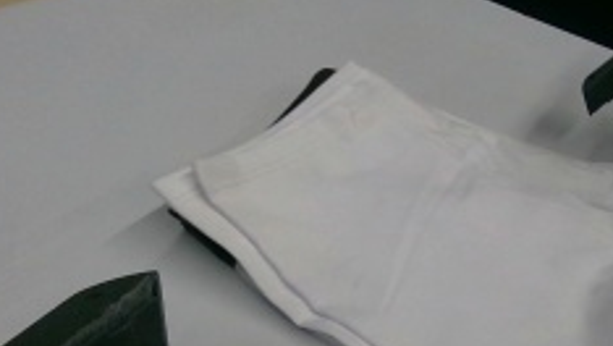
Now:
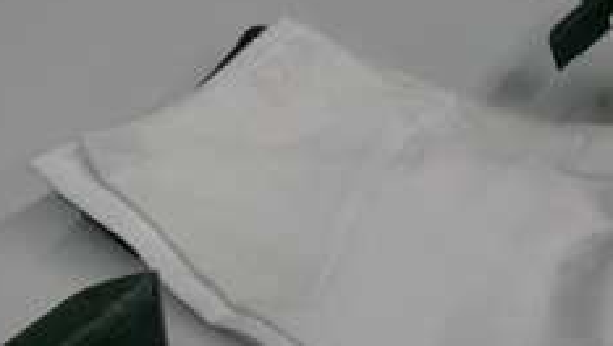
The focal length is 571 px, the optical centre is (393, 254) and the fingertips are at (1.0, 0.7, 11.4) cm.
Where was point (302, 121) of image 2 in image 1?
[368, 155]
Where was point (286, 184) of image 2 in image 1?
[356, 209]
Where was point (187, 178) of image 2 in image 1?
[274, 201]
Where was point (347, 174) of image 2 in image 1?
[407, 202]
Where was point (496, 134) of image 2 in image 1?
[534, 171]
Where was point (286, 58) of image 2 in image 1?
[353, 99]
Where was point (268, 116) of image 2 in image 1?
[339, 149]
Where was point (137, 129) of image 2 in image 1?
[233, 158]
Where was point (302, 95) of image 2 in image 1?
[367, 132]
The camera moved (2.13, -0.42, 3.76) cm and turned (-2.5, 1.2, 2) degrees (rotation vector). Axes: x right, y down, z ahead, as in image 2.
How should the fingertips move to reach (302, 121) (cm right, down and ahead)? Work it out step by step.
In image 1: (368, 155)
Lens distortion: small
With the camera's turn undone = (368, 155) rotated by (2.5, -1.2, -2) degrees = (352, 130)
Parallax in x = 352 - 302 = 50 px
Pixels from centre = 352 - 393 = -41 px
Depth = (focal length * move right - pixels from centre * move ahead) / parallax = (571 * 2.13 - (-41) * 3.76) / 50 = (1216.23 - (-154.16)) / 50 = 1370.39 / 50 = 27.4 cm
Right of the camera = (x - centre x) * depth / focal length = (302 - 393) * 27.4 / 571 = -4.4 cm
Down from the camera = (y - centre y) * depth / focal length = (121 - 254) * 27.4 / 571 = -6.4 cm
Offset = (right, down, depth) - fingertips = (-4.4, -6.4, 27.4) - (1.0, 0.7, 11.4) = (-5.4, -7.1, 16.0) cm
Would the fingertips close on that exact spot? no
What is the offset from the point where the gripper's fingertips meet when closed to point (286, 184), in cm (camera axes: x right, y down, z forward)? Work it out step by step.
In image 1: (356, 209)
Lens distortion: small
With the camera's turn undone = (356, 209) rotated by (2.5, -1.2, -2) degrees = (342, 185)
Parallax in x = 342 - 286 = 56 px
Pixels from centre = 342 - 393 = -51 px
Depth = (focal length * move right - pixels from centre * move ahead) / parallax = (571 * 2.13 - (-51) * 3.76) / 56 = (1216.23 - (-191.76)) / 56 = 1407.99 / 56 = 25.1 cm
Right of the camera = (x - centre x) * depth / focal length = (286 - 393) * 25.1 / 571 = -4.7 cm
Down from the camera = (y - centre y) * depth / focal length = (184 - 254) * 25.1 / 571 = -3.1 cm
Offset = (right, down, depth) - fingertips = (-4.7, -3.1, 25.1) - (1.0, 0.7, 11.4) = (-5.7, -3.8, 13.7) cm
Would the fingertips close on that exact spot? no
